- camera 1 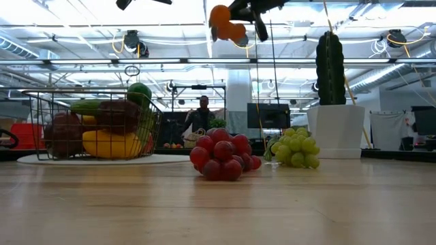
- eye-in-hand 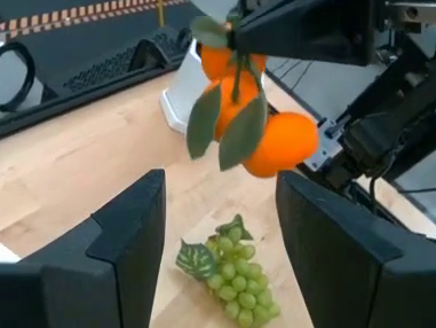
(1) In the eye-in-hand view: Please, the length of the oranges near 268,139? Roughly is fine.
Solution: Best guess, 4 cm.
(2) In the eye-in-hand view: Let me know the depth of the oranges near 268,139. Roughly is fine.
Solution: Depth: 20 cm.
